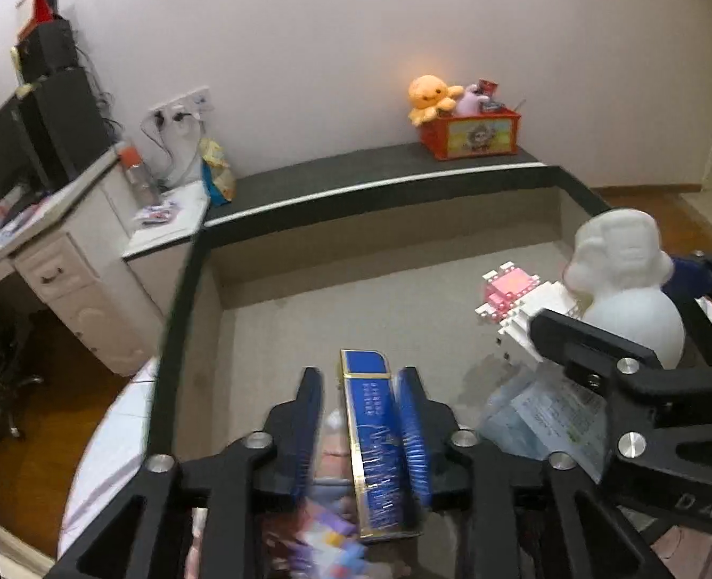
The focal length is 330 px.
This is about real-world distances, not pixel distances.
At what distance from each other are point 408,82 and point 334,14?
356mm

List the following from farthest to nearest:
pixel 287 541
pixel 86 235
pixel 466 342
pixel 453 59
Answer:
pixel 453 59 → pixel 86 235 → pixel 466 342 → pixel 287 541

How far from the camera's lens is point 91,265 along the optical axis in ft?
2.242

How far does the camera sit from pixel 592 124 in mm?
1127

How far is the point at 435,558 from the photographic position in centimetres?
9.8

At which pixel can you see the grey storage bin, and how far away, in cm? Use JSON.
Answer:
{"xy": [365, 310], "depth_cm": 19.9}

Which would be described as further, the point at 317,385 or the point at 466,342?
the point at 466,342

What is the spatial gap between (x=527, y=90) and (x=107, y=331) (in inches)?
70.05

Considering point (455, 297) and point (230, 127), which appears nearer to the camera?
point (455, 297)

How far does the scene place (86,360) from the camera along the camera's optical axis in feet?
3.556

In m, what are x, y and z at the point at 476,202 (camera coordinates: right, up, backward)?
(0.084, 0.061, -0.212)

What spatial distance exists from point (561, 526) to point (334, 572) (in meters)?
0.055

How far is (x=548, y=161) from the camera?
1261 millimetres

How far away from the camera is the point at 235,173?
3.624 ft

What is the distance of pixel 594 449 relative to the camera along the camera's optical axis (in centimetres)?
9.1

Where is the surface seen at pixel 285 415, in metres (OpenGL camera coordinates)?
(-0.020, -0.036, -0.088)

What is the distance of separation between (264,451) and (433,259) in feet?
0.588

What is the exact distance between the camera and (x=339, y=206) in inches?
8.02
